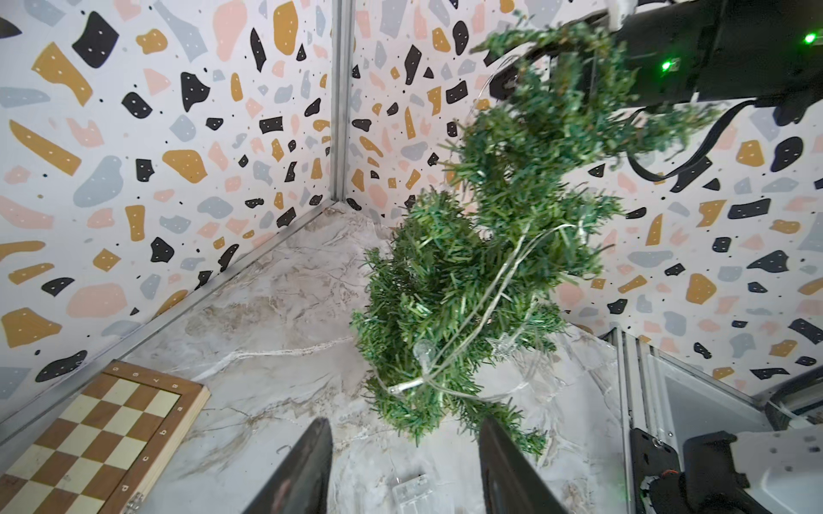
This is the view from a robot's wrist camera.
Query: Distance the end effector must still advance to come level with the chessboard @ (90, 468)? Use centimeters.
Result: 11.5
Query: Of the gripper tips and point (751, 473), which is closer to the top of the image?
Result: the gripper tips
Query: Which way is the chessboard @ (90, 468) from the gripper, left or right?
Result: left
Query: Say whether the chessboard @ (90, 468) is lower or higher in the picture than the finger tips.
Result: lower
